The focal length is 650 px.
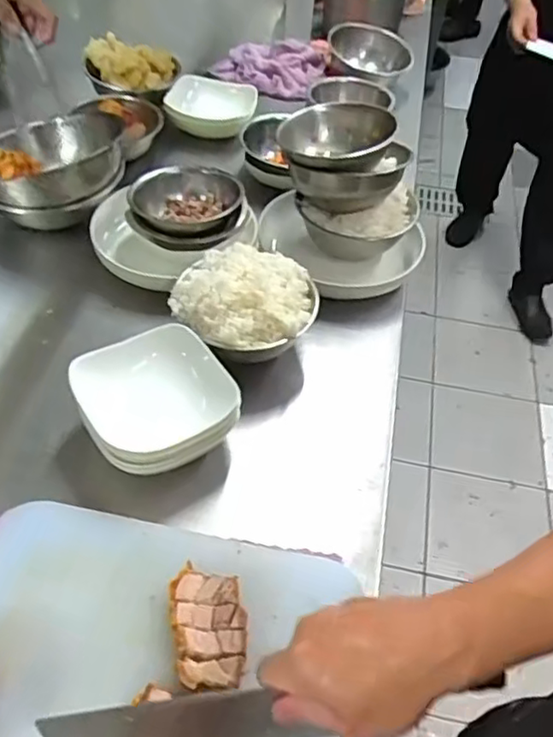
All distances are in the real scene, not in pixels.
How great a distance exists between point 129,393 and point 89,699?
0.917 feet

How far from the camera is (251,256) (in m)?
0.785

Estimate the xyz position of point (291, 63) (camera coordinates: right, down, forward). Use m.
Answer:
(0.030, -0.602, 1.293)

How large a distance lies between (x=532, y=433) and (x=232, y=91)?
119.6 centimetres

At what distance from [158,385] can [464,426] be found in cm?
126.1

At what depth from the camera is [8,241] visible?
3.023 feet

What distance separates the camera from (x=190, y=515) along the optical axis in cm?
64.7

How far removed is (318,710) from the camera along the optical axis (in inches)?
16.05

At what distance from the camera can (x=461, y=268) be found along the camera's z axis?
2139 millimetres

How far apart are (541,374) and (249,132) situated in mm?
1239

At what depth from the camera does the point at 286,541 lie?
641 mm

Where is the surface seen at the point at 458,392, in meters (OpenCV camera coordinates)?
(0.512, 0.066, 1.837)

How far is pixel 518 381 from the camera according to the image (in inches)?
74.10

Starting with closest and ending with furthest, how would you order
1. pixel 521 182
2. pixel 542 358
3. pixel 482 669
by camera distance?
pixel 482 669 < pixel 542 358 < pixel 521 182

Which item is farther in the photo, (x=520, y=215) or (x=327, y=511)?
(x=520, y=215)

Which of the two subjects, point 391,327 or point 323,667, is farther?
point 391,327

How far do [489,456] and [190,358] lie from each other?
47.50 inches

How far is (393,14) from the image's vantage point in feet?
4.935

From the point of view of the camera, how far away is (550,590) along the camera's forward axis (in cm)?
38.6

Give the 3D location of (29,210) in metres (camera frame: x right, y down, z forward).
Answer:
(-0.332, -0.212, 0.872)

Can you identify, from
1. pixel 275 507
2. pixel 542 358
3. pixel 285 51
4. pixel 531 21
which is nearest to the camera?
pixel 275 507

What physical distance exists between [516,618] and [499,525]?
129.8 cm

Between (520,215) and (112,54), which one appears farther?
(520,215)
